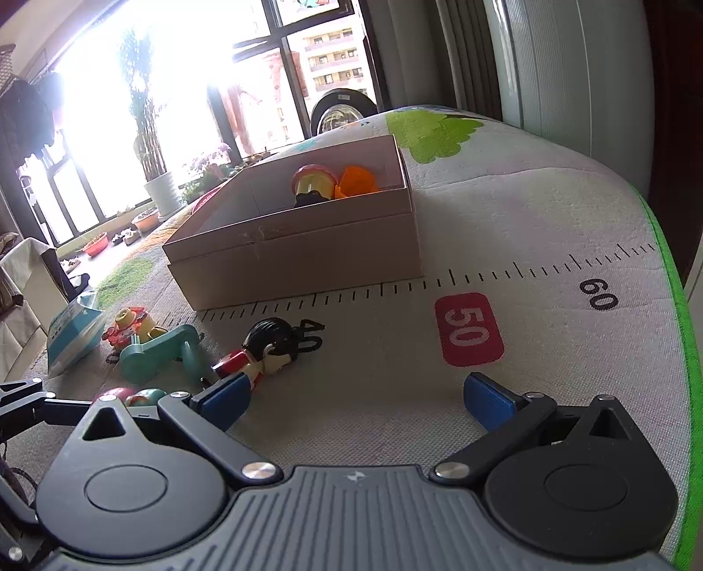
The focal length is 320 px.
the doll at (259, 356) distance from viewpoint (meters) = 0.18
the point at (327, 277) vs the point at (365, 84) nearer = point at (327, 277)
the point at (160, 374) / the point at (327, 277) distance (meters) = 0.15
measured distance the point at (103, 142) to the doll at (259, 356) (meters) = 3.64
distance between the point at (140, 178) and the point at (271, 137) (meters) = 1.42
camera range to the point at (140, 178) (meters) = 2.59
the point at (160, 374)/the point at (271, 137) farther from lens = point at (271, 137)
